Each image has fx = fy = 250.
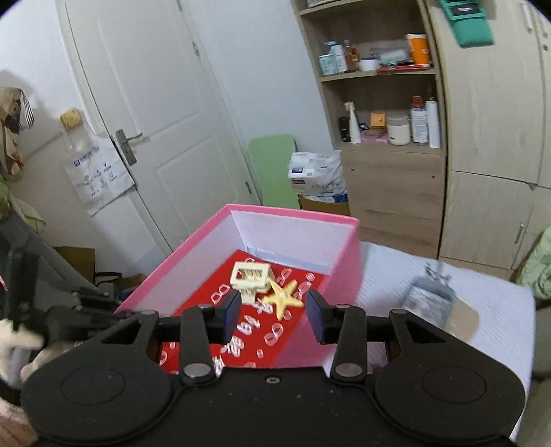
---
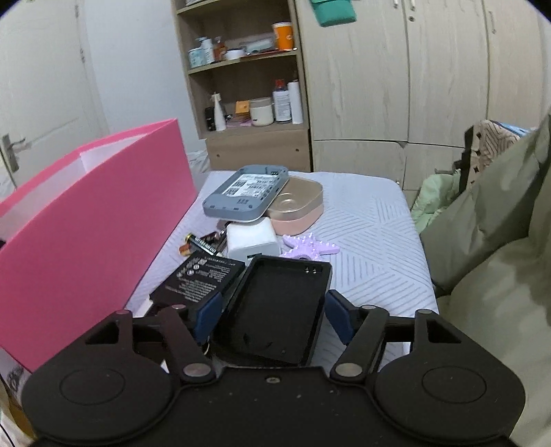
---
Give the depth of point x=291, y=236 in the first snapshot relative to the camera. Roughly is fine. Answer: Looks like 14 in.
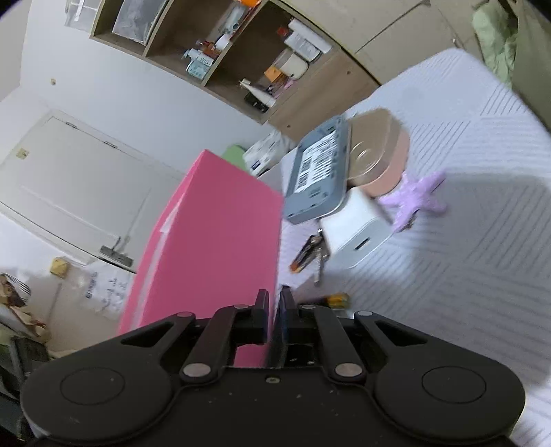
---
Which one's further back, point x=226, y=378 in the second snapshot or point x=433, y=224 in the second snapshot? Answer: Point x=433, y=224 in the second snapshot is the farther one.
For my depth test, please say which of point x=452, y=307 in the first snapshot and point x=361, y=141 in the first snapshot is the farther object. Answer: Point x=361, y=141 in the first snapshot is the more distant one.
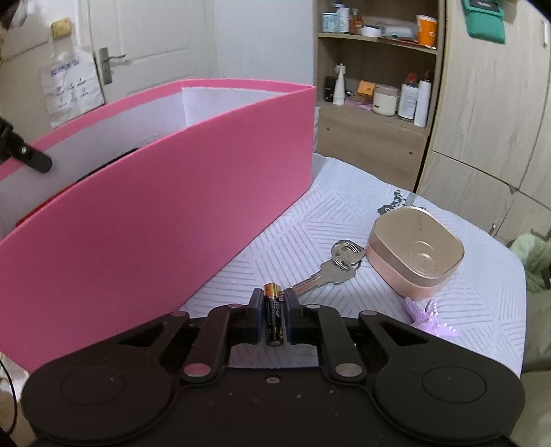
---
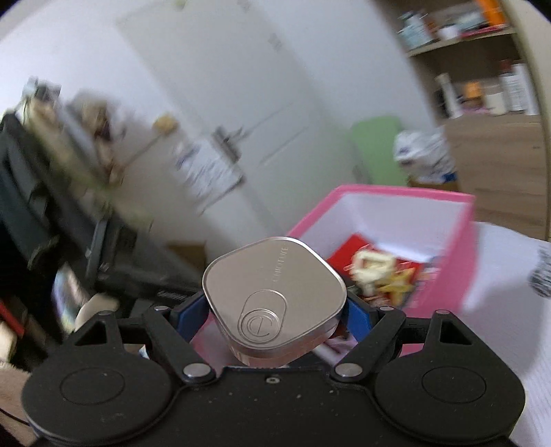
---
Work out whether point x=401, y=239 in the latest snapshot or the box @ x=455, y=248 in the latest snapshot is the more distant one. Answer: Point x=401, y=239 in the latest snapshot is the more distant one.
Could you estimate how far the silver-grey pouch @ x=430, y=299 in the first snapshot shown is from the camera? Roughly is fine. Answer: I'd estimate 10 in.
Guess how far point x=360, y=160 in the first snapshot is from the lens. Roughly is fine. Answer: Maybe 40 in.
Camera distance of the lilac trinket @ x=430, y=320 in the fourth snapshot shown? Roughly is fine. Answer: About 6 in from the camera.
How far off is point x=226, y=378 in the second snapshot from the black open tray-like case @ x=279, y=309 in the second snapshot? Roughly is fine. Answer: Somewhere around 4 in.
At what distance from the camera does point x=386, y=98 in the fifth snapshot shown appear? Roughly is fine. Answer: Estimated at 49 in.
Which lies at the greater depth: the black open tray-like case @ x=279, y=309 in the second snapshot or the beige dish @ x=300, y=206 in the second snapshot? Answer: The beige dish sits farther back.
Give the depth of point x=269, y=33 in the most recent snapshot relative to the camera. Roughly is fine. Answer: About 51 in from the camera.
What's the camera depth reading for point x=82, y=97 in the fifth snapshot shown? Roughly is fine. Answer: Roughly 36 in from the viewpoint.
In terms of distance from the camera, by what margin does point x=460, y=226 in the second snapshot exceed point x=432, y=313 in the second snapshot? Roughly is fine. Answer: The gap is 10 in.
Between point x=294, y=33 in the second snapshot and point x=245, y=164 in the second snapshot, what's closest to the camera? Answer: Point x=294, y=33 in the second snapshot, I think.
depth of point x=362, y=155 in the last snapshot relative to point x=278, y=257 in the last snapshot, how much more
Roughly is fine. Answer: My estimate is 61 in.
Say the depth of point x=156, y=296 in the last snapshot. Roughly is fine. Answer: Its depth is about 10 in.
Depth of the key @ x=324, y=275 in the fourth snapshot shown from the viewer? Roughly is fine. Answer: Depth: 7 in.
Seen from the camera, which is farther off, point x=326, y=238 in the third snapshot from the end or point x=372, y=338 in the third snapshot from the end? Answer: Probably point x=326, y=238 in the third snapshot from the end.
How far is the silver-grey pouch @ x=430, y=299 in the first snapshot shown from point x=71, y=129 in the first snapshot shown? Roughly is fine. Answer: It comes to 56 in.
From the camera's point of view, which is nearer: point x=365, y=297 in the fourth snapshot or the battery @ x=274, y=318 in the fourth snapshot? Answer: The battery @ x=274, y=318 in the fourth snapshot is closer.
